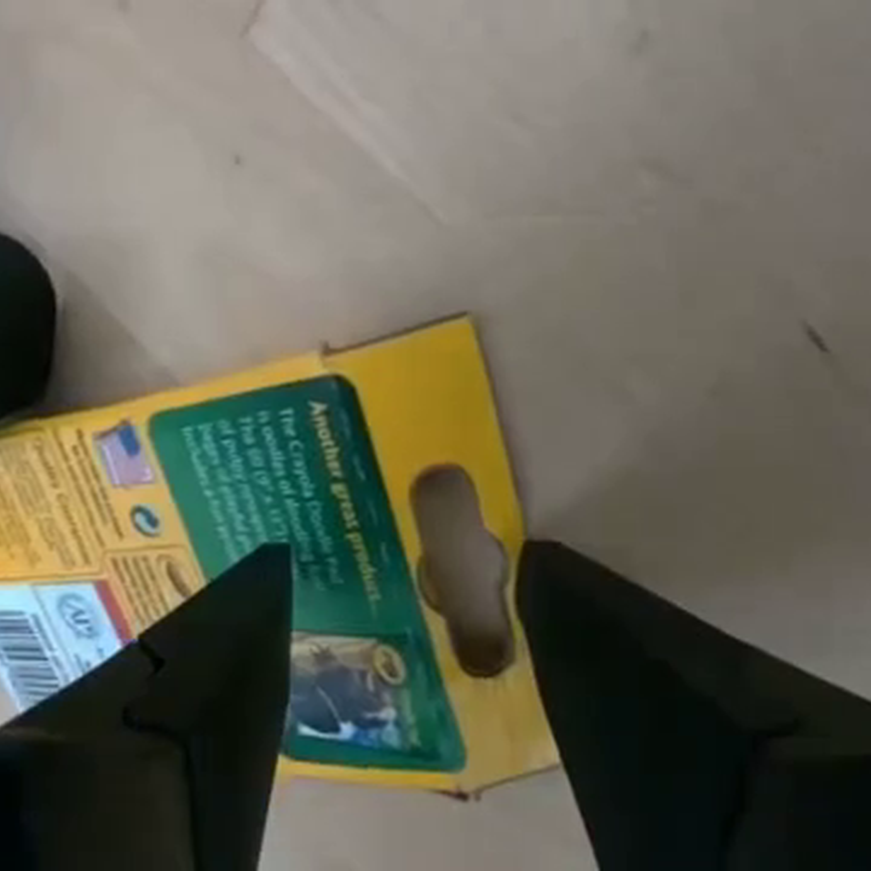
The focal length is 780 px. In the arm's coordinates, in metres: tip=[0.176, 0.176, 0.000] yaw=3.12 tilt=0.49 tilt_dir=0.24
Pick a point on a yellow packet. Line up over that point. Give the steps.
Yellow packet: at (335, 533)
Going straight down, the gripper lands at: (408, 571)
Gap right in the picture ≈ -0.010 m
Gap up in the picture ≈ 0.005 m
Picture right, in the arm's axes = (cos(yaw), sin(yaw)) = (cos(3.12), sin(3.12)) = (-1.000, 0.022)
Picture up, in the arm's axes = (-sin(yaw), cos(yaw)) = (-0.022, -1.000)
Move = gap right × picture right + gap up × picture up = -0.010 × (-1.000, 0.022) + 0.005 × (-0.022, -1.000) = (0.010, -0.005) m
Goal = tip + move = (0.176, 0.176) + (0.010, -0.005) = (0.186, 0.171) m
Distance to move = √(0.010² + (-0.005)²) = 0.011 m
Lined up already (within 0.02 m)? 0.011 < 0.02, so yes
